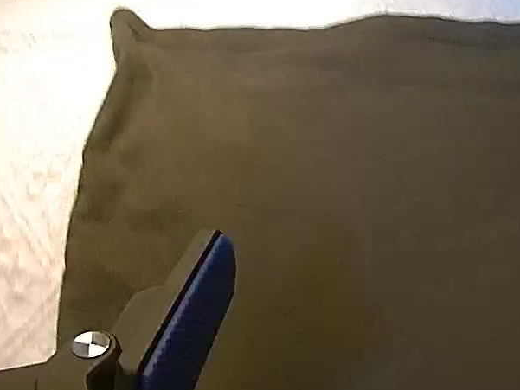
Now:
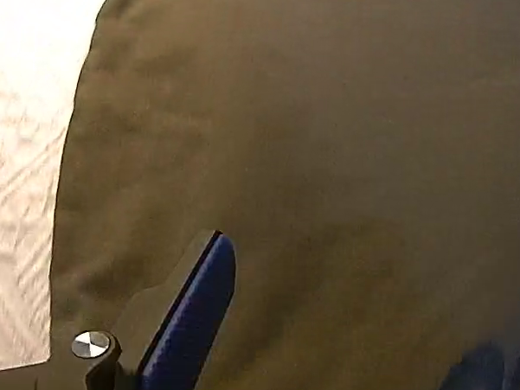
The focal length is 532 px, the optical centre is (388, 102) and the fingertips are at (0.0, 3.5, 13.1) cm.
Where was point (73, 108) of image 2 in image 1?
[65, 264]
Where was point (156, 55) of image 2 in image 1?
[148, 203]
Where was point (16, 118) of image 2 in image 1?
[8, 268]
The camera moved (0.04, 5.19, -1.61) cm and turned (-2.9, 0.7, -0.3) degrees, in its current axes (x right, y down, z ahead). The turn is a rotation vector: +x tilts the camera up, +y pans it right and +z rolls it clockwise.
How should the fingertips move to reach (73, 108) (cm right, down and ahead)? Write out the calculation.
In image 1: (65, 264)
Lens distortion: too large to triangulate
Estimated depth: about 19.6 cm
Right of the camera: about -13.3 cm
Down from the camera: about 0.2 cm
Offset = (right, down, depth) - fingertips = (-13.3, 0.2, 19.6) - (0.0, 3.5, 13.1) = (-13.3, -3.3, 6.5) cm
If I closed now, would that point be between the fingertips? no
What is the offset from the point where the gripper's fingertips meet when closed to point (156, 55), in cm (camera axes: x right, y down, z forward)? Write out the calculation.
In image 1: (148, 203)
Lens distortion: too large to triangulate
Estimated depth: about 21.8 cm
Right of the camera: about -10.2 cm
Down from the camera: about -2.1 cm
Offset = (right, down, depth) - fingertips = (-10.2, -2.1, 21.8) - (0.0, 3.5, 13.1) = (-10.2, -5.6, 8.7) cm
If I closed now, would that point be between the fingertips? no
